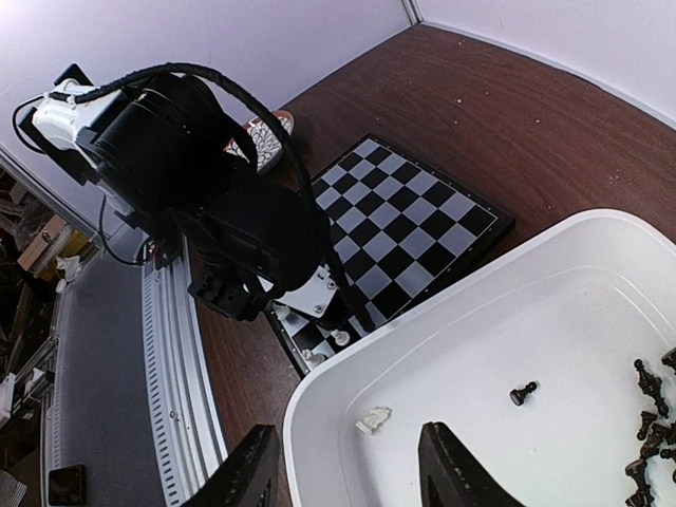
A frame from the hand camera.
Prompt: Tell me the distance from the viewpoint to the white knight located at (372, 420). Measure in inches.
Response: About 12.1 inches

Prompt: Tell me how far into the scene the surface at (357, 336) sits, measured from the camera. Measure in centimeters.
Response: About 35.7 centimeters

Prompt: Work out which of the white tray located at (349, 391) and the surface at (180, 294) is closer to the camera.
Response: The white tray located at (349, 391)

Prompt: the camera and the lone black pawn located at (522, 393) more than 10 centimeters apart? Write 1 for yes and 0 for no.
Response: 1

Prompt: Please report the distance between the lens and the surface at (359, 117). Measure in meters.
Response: About 0.603 meters

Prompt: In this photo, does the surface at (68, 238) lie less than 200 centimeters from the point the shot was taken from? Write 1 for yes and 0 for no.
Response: 1

